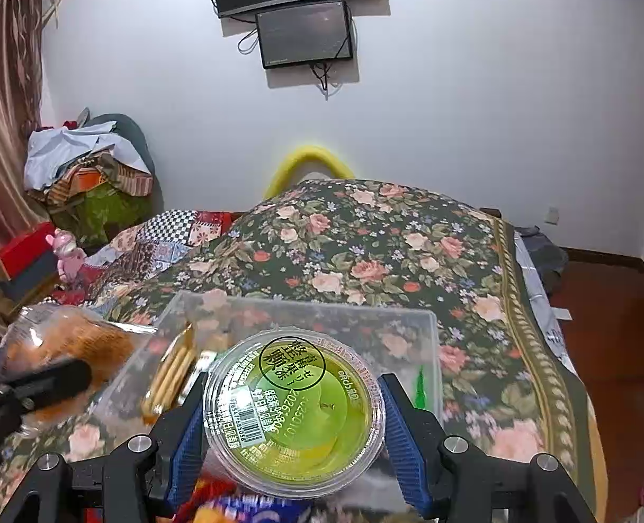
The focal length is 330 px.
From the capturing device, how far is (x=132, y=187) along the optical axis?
1.456m

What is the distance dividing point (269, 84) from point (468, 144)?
0.945 metres

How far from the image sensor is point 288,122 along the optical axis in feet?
4.726

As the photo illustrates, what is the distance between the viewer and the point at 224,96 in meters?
1.401

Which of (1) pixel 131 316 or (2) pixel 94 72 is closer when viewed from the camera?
(1) pixel 131 316

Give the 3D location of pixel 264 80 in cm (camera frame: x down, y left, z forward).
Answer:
(-84.9, 24.8, 134.3)

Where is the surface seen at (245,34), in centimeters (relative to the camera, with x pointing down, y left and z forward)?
(-106.7, 32.1, 122.4)

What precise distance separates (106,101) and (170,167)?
2.025 ft

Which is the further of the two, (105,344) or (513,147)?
(513,147)

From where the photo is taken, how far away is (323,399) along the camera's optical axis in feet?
0.310

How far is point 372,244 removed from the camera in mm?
604

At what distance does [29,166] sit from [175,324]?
174.1 cm

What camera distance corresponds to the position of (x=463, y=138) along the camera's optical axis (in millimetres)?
1343

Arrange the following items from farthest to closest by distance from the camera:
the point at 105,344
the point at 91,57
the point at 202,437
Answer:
the point at 91,57
the point at 105,344
the point at 202,437

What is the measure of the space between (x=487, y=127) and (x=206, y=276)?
1382mm

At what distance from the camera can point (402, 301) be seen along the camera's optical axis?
48.0cm

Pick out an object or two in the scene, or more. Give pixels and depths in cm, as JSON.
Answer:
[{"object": "box", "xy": [411, 332], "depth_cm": 27.7}, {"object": "jelly cup", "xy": [294, 416], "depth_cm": 9.0}, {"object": "bed", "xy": [384, 236], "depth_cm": 61.9}]

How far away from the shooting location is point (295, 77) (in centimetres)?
131.7
